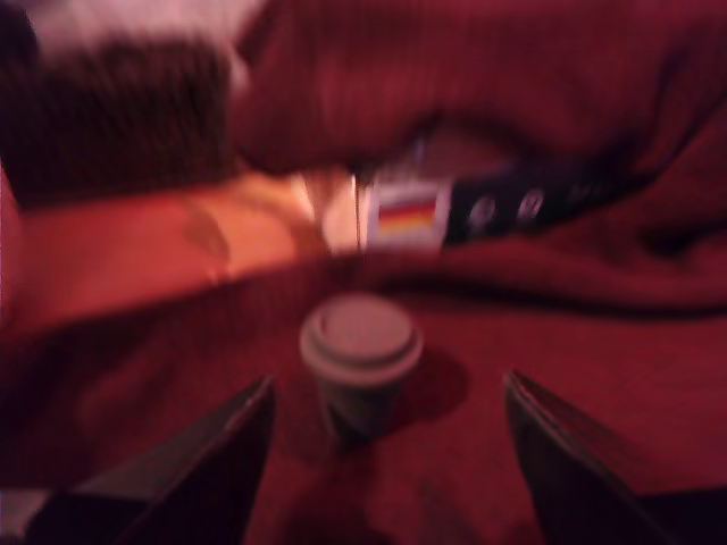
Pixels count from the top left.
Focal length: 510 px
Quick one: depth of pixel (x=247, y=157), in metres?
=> Pixel (x=247, y=157) sits about 0.232 metres away.
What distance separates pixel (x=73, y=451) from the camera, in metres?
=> It's about 0.150 metres away.
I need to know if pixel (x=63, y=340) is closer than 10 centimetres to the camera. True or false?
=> False
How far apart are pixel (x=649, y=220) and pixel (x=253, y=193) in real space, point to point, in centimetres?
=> About 21.9 centimetres.
